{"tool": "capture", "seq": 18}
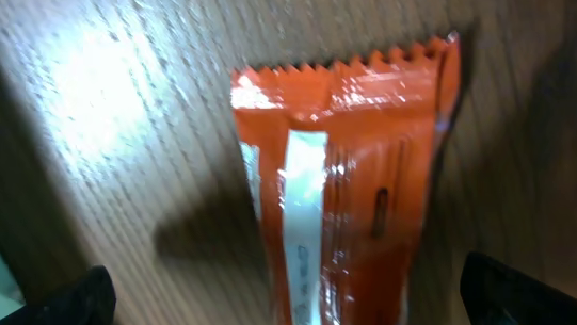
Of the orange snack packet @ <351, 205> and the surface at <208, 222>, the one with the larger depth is the surface at <208, 222>.
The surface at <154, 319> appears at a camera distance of 4.7 inches.
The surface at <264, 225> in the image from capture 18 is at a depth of 3.6 inches.
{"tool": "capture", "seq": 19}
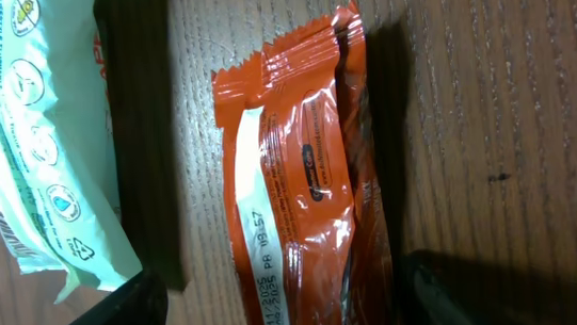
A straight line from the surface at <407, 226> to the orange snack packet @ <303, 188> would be 1.4 inches long.
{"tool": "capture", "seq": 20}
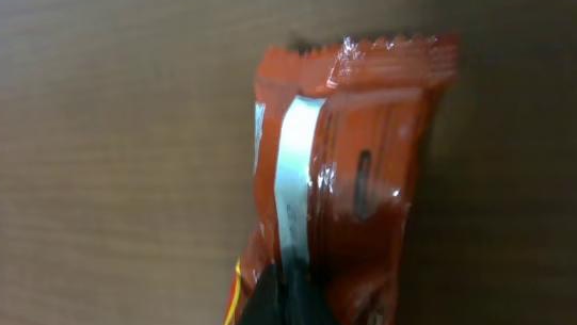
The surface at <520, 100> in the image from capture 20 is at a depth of 3.7 inches.
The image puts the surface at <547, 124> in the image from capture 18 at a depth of 3.6 inches.
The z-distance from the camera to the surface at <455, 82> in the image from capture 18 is 3.1 inches.
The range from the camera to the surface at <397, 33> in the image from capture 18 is 3.3 inches.
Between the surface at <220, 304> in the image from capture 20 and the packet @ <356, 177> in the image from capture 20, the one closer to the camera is the packet @ <356, 177> in the image from capture 20.
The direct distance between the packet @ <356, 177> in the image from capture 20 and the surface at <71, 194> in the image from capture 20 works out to 4.6 inches.
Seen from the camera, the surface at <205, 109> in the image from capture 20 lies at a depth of 4.9 inches.
